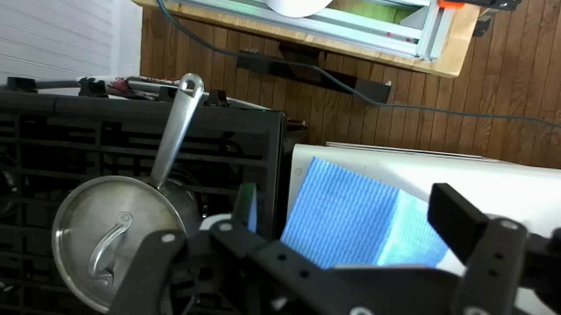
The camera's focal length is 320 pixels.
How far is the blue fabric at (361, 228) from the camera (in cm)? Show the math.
Actual span ≈ 24.2 cm
Endpoints: (294, 203), (441, 259)
Apparent span = √((441 − 294)² + (259 − 203)²) = 157 px
Depth = focal length × actual span / apparent span = 320 × 24.2 / 157 = 49.3 cm
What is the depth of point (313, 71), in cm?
111.0
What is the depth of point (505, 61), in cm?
127.5
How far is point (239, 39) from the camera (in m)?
1.361
